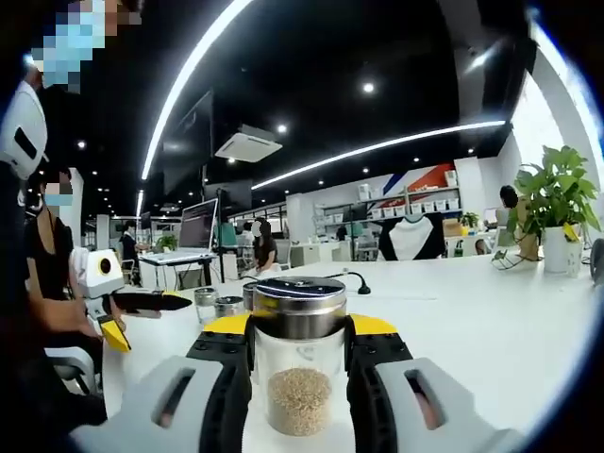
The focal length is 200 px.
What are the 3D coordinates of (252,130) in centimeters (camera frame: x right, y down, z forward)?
(-76.0, -154.3, 290.5)

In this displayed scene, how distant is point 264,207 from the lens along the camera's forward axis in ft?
19.955

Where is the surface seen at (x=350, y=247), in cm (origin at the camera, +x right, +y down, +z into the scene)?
(110.1, 46.0, 423.0)

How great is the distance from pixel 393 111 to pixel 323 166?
2.694 metres

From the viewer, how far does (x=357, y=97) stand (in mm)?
2520

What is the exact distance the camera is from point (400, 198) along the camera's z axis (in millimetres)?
4666

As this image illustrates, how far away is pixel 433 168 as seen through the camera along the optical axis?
4177 millimetres

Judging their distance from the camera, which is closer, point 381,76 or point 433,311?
point 433,311

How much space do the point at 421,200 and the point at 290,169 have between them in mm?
3485

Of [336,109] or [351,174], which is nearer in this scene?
[336,109]

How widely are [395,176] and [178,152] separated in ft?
17.614

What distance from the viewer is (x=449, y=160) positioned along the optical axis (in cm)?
381.2

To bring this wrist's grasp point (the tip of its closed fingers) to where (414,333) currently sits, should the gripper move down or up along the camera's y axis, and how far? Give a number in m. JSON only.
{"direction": "down", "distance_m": 0.117}

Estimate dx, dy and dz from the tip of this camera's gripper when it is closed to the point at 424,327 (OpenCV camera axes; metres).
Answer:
(0.197, 0.115, 0.129)

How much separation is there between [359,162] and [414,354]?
5.436 m

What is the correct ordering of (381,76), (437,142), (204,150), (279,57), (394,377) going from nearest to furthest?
(394,377) → (204,150) → (279,57) → (381,76) → (437,142)

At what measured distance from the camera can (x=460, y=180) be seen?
11.552 feet

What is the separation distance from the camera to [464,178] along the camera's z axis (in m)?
3.430

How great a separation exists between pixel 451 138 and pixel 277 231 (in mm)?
5424

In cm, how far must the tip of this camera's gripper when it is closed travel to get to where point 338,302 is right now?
3.8

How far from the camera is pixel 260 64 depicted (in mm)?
1822

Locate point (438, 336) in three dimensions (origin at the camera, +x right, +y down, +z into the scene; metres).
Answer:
(0.212, 0.168, 0.217)

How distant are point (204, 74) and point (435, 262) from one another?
2964 mm

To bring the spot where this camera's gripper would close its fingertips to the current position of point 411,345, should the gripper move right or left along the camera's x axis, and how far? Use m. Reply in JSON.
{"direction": "right", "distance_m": 0.149}

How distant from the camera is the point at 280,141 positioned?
3.773 m

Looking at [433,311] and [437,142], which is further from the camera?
[437,142]

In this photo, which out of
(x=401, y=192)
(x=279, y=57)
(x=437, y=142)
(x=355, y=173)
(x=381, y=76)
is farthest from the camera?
(x=355, y=173)
